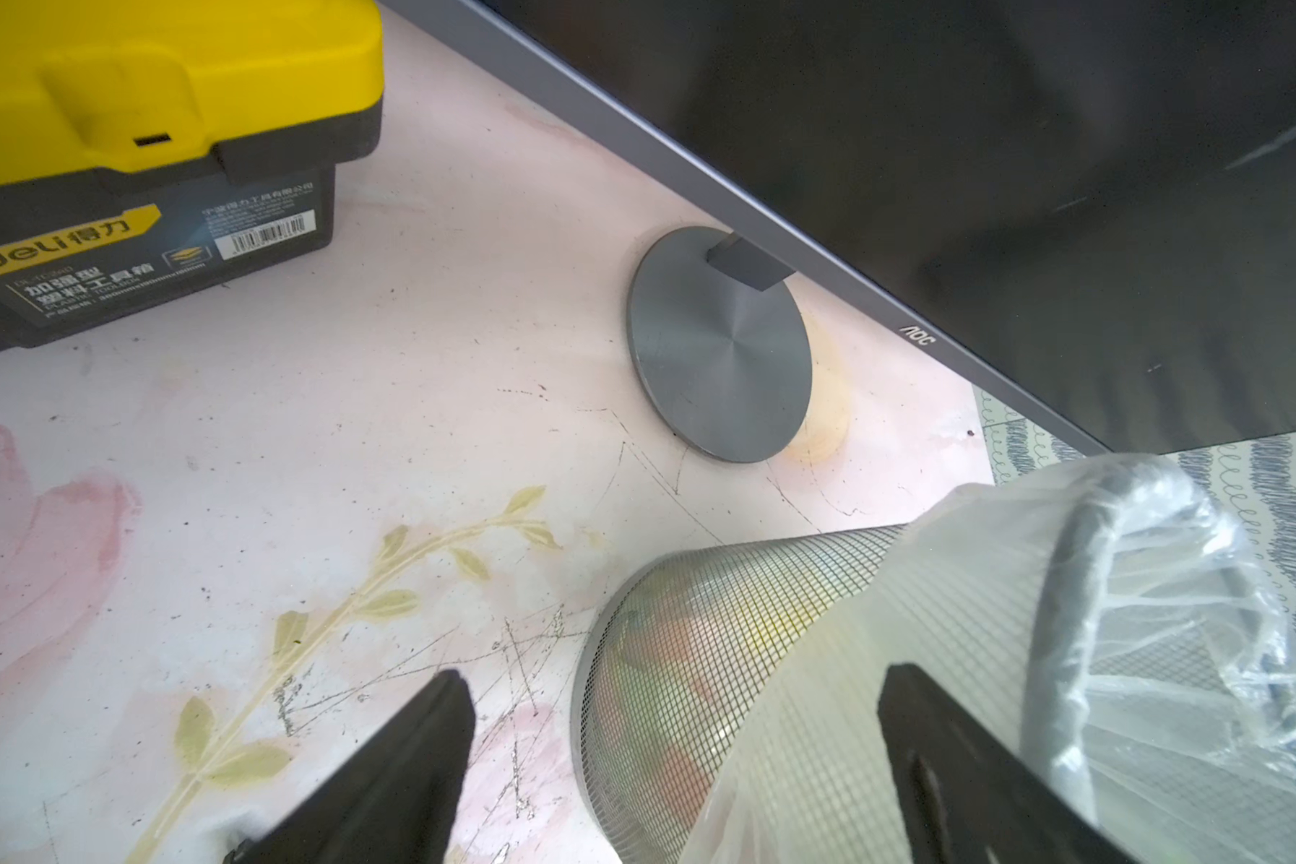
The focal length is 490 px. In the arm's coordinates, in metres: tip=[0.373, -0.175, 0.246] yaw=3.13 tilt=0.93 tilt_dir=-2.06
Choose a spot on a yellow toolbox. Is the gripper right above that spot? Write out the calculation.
Yellow toolbox: at (178, 115)
Where the gripper would land: (471, 630)
Error right in the image ≈ -0.124 m
Error up in the image ≈ 0.142 m
Image right, in the arm's axes = (cos(yaw), sin(yaw)) = (cos(3.13), sin(3.13)) = (-1.000, 0.012)
Image up, in the arm's axes = (-sin(yaw), cos(yaw)) = (-0.012, -1.000)
Move = error right × image right + error up × image up = -0.124 × (-1.000, 0.012) + 0.142 × (-0.012, -1.000) = (0.122, -0.143) m
Goal = tip + move = (0.373, -0.175) + (0.122, -0.143) = (0.495, -0.318) m
Length of the move = √(0.122² + (-0.143)²) = 0.188 m
Lined up (within 0.02 m)? 0.188 ≥ 0.02, so no
